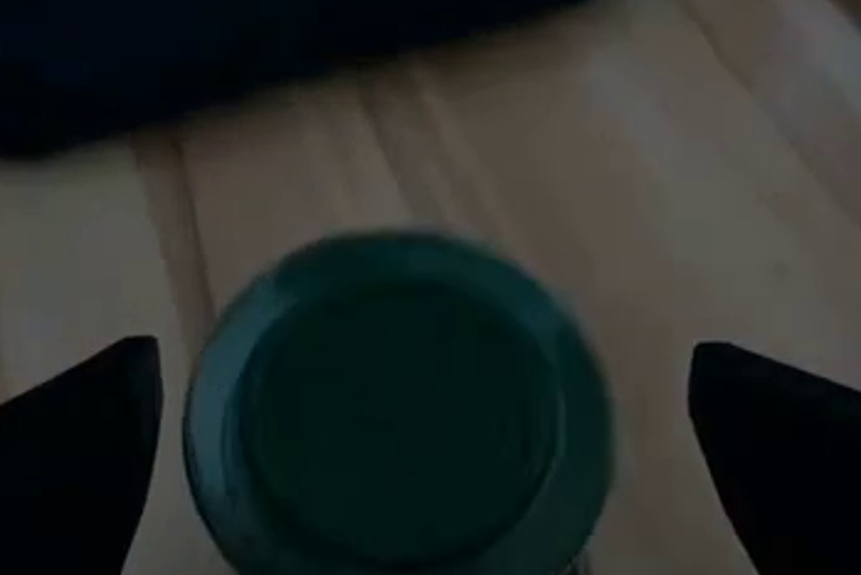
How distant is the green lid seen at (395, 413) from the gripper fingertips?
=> 25 millimetres.
